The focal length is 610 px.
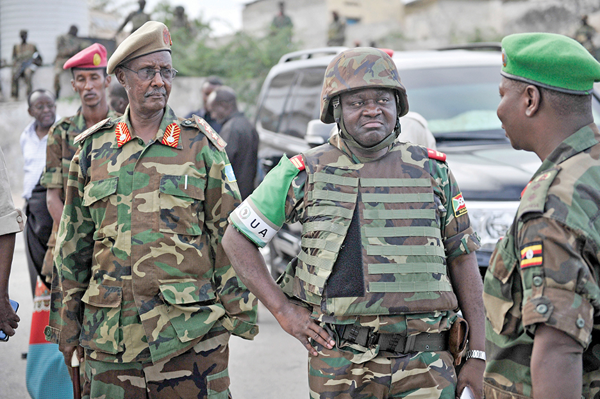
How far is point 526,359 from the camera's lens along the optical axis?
1.67 metres

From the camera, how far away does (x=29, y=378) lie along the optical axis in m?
3.68

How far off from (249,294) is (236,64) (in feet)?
49.7

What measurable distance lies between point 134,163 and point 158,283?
0.56 m

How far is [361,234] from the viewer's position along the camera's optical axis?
7.59 feet

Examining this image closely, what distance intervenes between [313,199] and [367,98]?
0.46 m

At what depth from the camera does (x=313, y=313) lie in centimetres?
233

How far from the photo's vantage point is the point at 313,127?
4.34 meters

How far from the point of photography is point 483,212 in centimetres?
397

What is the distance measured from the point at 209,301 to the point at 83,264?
631 millimetres

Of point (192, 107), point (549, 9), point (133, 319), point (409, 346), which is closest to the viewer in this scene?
point (409, 346)

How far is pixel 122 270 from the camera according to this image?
8.94 ft

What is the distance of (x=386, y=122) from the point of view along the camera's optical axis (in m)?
2.40

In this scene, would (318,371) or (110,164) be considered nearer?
(318,371)

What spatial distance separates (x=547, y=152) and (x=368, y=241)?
786mm

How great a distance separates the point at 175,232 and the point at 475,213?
2.12 meters

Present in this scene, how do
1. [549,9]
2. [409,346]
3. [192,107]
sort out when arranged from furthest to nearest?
1. [549,9]
2. [192,107]
3. [409,346]

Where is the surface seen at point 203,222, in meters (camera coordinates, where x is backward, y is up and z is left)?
(-2.88, -0.11, 0.46)

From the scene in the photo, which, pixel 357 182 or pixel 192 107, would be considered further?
pixel 192 107

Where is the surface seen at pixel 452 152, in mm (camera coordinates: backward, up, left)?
(-4637, 358, -1164)

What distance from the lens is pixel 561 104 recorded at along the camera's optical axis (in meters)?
1.67

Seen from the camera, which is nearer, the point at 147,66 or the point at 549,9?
the point at 147,66

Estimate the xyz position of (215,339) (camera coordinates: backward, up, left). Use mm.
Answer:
(-2791, -643, 391)
